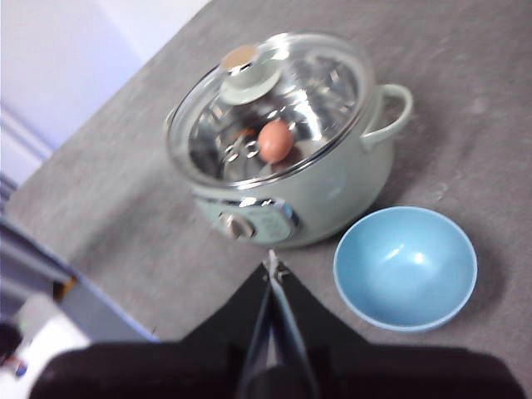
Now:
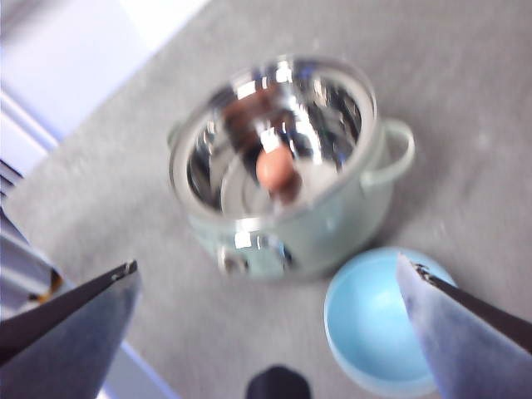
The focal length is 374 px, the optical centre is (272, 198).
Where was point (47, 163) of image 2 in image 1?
[48, 167]
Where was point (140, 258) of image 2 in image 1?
[145, 244]
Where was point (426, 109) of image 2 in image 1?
[420, 84]
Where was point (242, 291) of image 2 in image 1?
[249, 265]
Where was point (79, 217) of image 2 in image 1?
[82, 213]
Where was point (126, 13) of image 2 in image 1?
[121, 30]
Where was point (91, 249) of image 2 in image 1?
[95, 241]
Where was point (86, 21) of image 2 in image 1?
[81, 37]
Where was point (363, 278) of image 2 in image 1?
[370, 236]
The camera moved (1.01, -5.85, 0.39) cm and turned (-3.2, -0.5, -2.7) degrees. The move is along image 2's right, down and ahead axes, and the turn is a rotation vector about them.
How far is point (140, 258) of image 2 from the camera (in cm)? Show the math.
In image 1: (145, 244)
Lens distortion: small
Corrected for the turn = (145, 244) rotated by (3.2, 0.5, 2.7) degrees = (148, 217)
Shift in y = 217 - 258 = -41 px
Pixels from centre = 217 - 198 = 19 px
Depth = (focal length × move down - pixels from centre × move ahead) / shift = (374 × (-5.85) - 19 × 0.39) / (-41) = (-2187.9 - 7.41) / (-41) = -2195.31 / (-41) = 53.5 cm
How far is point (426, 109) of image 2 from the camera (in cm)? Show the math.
In image 1: (420, 84)
Lens distortion: small
Corrected for the turn = (420, 84) rotated by (3.2, 0.5, 2.7) degrees = (432, 68)
Shift in y = 68 - 109 = -41 px
Pixels from centre = 68 - 198 = -130 px
Depth = (focal length × move down - pixels from centre × move ahead) / shift = (374 × (-5.85) - (-130) × 0.39) / (-41) = (-2187.9 - (-50.7)) / (-41) = -2137.2 / (-41) = 52.1 cm
